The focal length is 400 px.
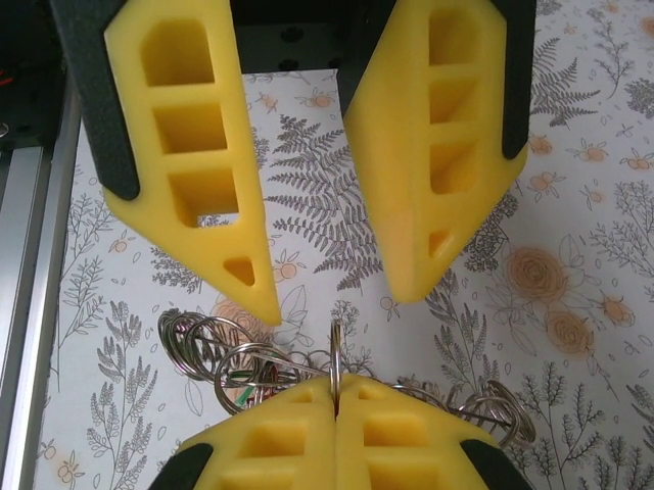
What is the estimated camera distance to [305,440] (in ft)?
0.229

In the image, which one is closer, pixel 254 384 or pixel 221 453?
pixel 221 453

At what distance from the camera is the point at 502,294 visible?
0.854 feet

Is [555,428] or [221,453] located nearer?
[221,453]

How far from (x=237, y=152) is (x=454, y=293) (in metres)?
0.219

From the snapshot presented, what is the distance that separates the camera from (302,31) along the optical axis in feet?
0.354

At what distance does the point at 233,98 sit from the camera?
0.067 meters

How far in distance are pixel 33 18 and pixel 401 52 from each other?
368 mm

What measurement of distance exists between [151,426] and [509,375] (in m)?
0.207

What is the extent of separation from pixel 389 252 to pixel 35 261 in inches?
10.52

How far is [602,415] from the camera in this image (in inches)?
8.97

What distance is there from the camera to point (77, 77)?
0.062 meters

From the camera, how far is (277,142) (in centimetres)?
31.1

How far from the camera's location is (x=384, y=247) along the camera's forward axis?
0.320ft

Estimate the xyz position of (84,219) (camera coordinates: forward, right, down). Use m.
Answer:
(0.274, -0.170, -0.017)

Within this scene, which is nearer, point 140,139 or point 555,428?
point 140,139

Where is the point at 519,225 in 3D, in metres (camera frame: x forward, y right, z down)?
(0.285, 0.136, -0.014)

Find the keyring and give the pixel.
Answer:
(335, 352)
